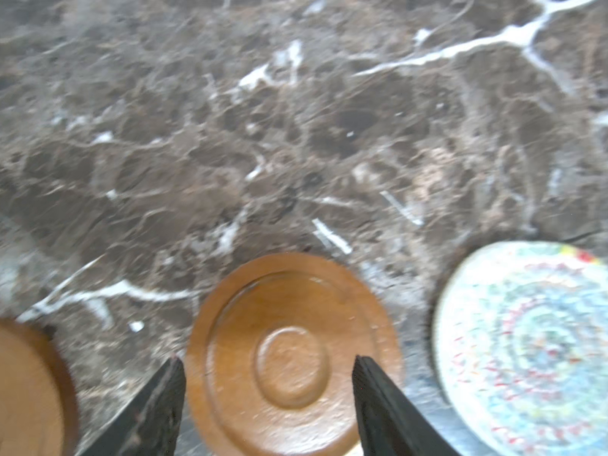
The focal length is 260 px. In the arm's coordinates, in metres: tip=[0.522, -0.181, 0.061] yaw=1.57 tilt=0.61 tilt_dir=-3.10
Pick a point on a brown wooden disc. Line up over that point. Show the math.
Brown wooden disc: pixel (286, 308)
Going straight down, the gripper lands at: (268, 346)
Gap right in the picture ≈ 0.009 m
Gap up in the picture ≈ 0.018 m
Picture right, in the arm's axes = (cos(yaw), sin(yaw)) = (cos(1.57), sin(1.57)) = (0.001, 1.000)
Picture up, in the arm's axes = (-sin(yaw), cos(yaw)) = (-1.000, 0.001)
Move = gap right · picture right + gap up · picture up = 0.009 · (0.001, 1.000) + 0.018 · (-1.000, 0.001) = (-0.018, 0.009) m
Goal = tip + move = (0.522, -0.181) + (-0.018, 0.009) = (0.504, -0.172) m
Length of the move = √((-0.018)² + 0.009²) = 0.02012 m
Lined up before moving (within 0.02 m)? 0.02012 ≥ 0.02, so no
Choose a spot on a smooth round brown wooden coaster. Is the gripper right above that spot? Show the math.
Smooth round brown wooden coaster: pixel (292, 355)
Going straight down, the gripper lands at: (268, 346)
Gap right in the picture ≈ 0.012 m
Gap up in the picture ≈ -0.004 m
Picture right, in the arm's axes = (cos(yaw), sin(yaw)) = (cos(1.57), sin(1.57)) = (0.001, 1.000)
Picture up, in the arm's axes = (-sin(yaw), cos(yaw)) = (-1.000, 0.001)
Move = gap right · picture right + gap up · picture up = 0.012 · (0.001, 1.000) + (-0.004) · (-1.000, 0.001) = (0.004, 0.012) m
Goal = tip + move = (0.522, -0.181) + (0.004, 0.012) = (0.526, -0.169) m
Length of the move = √(0.004² + 0.012²) = 0.013 m
Lined up (within 0.02 m)? 0.013 < 0.02, so yes
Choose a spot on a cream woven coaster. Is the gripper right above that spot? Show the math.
Cream woven coaster: pixel (539, 347)
Going straight down, the gripper lands at: (268, 346)
Gap right in the picture ≈ 0.136 m
Gap up in the picture ≈ 0.000 m
Picture right, in the arm's axes = (cos(yaw), sin(yaw)) = (cos(1.57), sin(1.57)) = (0.001, 1.000)
Picture up, in the arm's axes = (-sin(yaw), cos(yaw)) = (-1.000, 0.001)
Move = gap right · picture right + gap up · picture up = 0.136 · (0.001, 1.000) + 0.000 · (-1.000, 0.001) = (0.000, 0.136) m
Goal = tip + move = (0.522, -0.181) + (0.000, 0.136) = (0.522, -0.045) m
Length of the move = √(0.000² + 0.136²) = 0.136 m
Lined up (within 0.02 m)? 0.136 ≥ 0.02, so no
